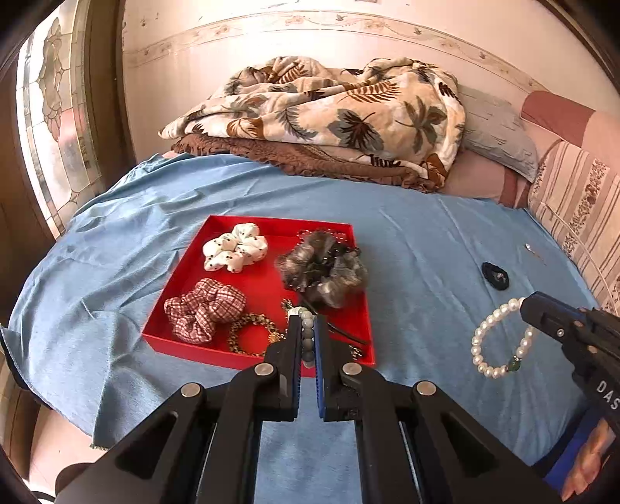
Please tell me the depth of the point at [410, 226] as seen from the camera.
44.8 centimeters.
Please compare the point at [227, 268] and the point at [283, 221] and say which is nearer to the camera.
The point at [227, 268].
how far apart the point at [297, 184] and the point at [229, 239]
29.6 centimeters.
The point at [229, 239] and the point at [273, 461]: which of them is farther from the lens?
The point at [229, 239].
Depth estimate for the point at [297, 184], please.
56.7 centimeters.
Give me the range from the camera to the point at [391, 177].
60.1 centimeters.
